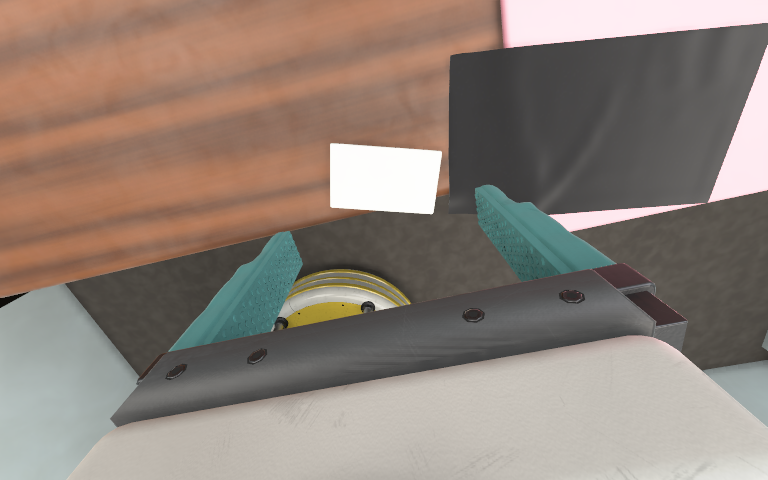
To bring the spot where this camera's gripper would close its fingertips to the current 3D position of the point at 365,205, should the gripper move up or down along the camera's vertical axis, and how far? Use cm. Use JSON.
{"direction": "up", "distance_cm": 2.6}

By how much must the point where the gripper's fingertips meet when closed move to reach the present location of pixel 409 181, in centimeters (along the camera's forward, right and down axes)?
(9.9, 2.3, -4.7)

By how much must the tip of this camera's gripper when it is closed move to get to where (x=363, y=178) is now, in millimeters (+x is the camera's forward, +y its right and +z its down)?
(98, -19, -49)

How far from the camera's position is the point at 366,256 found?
1.159m

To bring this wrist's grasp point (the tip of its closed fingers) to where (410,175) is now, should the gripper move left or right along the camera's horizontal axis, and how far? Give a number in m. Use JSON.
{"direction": "right", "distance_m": 0.024}

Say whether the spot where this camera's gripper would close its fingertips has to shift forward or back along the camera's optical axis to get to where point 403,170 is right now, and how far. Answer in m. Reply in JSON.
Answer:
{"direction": "forward", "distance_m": 0.095}

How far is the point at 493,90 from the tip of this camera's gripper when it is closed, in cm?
15.9

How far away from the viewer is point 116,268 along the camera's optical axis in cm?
33.0

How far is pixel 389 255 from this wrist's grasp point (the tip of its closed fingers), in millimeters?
974

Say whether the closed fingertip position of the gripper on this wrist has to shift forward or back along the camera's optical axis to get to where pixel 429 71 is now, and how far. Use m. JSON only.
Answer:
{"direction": "forward", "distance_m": 0.065}

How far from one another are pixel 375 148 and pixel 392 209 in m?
0.059

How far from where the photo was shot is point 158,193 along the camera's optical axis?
0.294m

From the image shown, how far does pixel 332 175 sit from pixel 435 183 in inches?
3.74

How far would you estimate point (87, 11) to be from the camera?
234mm

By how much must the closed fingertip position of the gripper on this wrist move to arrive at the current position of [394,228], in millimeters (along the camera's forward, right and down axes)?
(925, 38, -34)

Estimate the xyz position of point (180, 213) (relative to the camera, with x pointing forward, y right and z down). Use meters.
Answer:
(0.302, -0.199, -0.026)

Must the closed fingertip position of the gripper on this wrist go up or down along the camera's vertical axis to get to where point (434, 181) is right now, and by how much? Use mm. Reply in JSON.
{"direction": "up", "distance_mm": 47}

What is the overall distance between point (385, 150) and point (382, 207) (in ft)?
0.174

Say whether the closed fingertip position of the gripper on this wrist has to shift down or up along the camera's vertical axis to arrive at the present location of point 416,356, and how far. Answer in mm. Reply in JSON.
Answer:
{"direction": "down", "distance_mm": 30}

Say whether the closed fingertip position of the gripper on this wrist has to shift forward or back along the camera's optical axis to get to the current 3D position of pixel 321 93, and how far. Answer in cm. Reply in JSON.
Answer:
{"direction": "forward", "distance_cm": 7.2}
